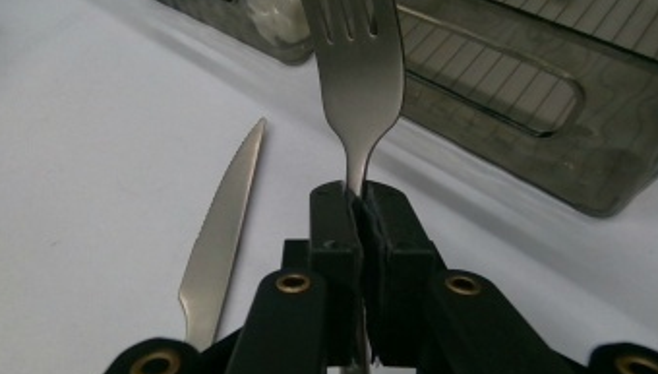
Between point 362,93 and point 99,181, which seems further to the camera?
point 99,181

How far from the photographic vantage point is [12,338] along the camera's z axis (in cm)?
17.6

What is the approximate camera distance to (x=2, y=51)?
28.8 centimetres

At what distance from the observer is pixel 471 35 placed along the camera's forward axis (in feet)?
0.49

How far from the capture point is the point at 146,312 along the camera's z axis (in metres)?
0.18

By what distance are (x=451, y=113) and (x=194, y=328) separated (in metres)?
0.14

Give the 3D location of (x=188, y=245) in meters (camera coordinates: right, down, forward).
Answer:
(-0.064, 0.027, 0.191)

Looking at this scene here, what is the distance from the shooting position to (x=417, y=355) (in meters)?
0.08

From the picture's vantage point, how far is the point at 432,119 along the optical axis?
0.20 m

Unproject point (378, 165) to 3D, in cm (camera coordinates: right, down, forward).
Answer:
(2.3, -1.0, 20.3)

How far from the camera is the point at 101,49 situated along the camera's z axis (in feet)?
0.90

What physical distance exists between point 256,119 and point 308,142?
3.4 cm

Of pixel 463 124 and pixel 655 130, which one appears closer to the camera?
pixel 655 130

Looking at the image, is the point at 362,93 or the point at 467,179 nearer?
the point at 362,93

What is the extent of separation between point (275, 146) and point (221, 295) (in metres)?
0.08

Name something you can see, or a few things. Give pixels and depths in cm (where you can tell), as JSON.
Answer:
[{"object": "fork", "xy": [357, 68], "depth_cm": 9.5}, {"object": "bin", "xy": [560, 78]}]

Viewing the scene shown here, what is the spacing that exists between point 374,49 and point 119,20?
0.27m

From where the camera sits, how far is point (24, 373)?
0.551 ft
